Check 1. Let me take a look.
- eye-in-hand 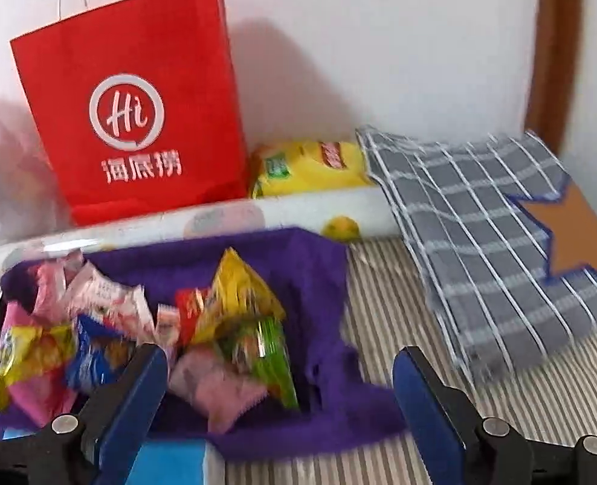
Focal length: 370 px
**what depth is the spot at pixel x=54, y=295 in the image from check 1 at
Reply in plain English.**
I'd estimate 0.283 m.

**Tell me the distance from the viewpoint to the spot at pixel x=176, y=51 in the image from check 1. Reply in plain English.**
The depth is 0.296 m.

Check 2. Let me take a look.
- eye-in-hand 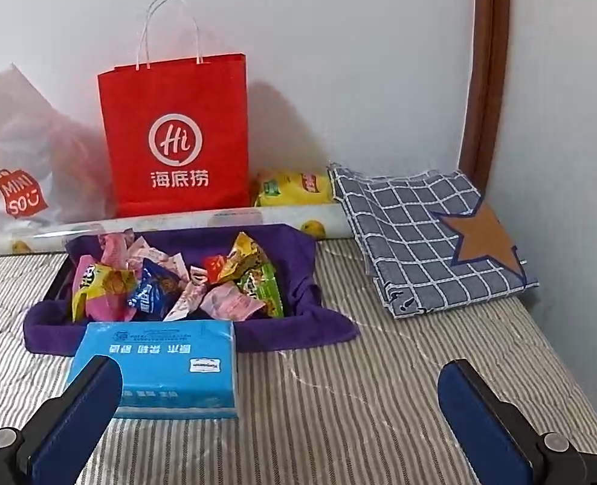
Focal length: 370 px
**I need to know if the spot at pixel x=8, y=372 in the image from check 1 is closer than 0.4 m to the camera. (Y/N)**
Y.

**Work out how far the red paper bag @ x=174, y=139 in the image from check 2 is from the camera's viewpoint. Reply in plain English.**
Maybe 0.527 m.

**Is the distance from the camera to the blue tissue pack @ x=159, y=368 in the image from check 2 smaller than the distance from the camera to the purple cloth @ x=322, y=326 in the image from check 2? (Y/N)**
Y.

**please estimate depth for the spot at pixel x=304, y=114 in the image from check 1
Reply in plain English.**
That's 0.492 m.

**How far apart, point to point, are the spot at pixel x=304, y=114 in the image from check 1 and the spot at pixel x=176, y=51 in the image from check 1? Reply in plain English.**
Best guess: 0.230 m.

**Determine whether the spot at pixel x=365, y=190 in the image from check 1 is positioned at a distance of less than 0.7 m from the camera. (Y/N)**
Y.

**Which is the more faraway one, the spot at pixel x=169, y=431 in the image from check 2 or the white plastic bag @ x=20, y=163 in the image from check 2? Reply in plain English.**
The white plastic bag @ x=20, y=163 in the image from check 2, by depth.

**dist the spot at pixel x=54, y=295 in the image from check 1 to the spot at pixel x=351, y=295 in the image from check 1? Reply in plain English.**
Just about 0.278 m.

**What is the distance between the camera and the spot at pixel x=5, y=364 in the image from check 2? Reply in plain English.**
It's 0.328 m away.

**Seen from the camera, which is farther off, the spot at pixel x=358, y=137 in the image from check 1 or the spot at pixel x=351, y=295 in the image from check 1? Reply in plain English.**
Farther: the spot at pixel x=358, y=137 in the image from check 1

